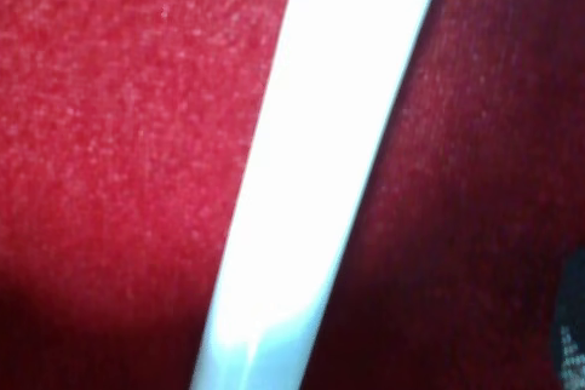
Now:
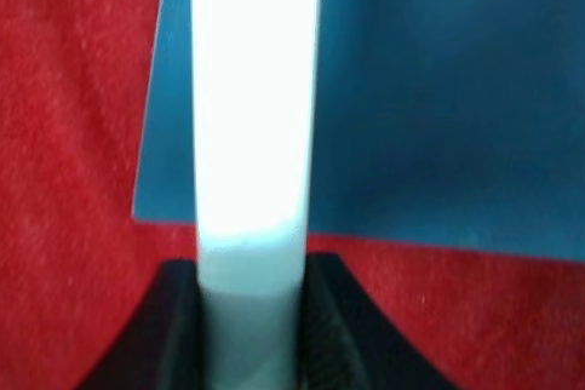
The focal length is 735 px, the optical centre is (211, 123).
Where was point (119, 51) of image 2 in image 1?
out of view
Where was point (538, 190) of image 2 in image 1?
out of view
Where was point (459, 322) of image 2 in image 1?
out of view
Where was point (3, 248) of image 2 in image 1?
out of view
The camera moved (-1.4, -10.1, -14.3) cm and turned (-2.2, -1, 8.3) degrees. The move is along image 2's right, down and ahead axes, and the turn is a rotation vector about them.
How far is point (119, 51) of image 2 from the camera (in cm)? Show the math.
Match in image 1: out of view, so can't triangulate
Estimated depth ≈ 20.9 cm
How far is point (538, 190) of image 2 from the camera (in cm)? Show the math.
Match in image 1: out of view, so can't triangulate
Estimated depth ≈ 21.4 cm
